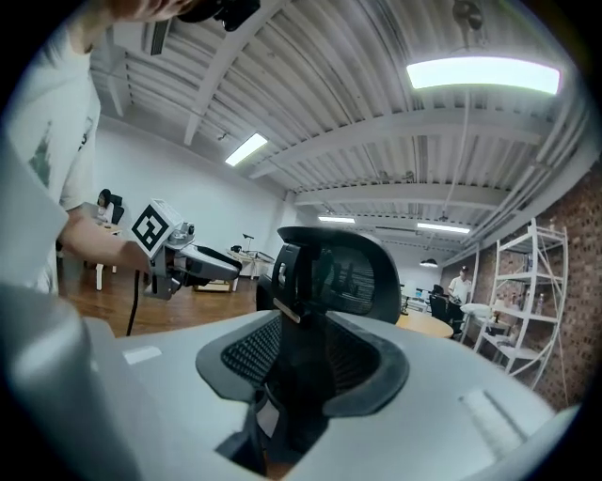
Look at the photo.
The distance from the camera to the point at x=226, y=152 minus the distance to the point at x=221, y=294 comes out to seventy centimetres.
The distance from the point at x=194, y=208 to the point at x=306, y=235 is three hundred fifty-two centimetres.
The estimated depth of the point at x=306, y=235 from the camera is twenty-five centimetres.
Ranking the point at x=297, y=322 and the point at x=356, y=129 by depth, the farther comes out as the point at x=356, y=129.
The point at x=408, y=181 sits two hundred twenty-eight centimetres from the camera.
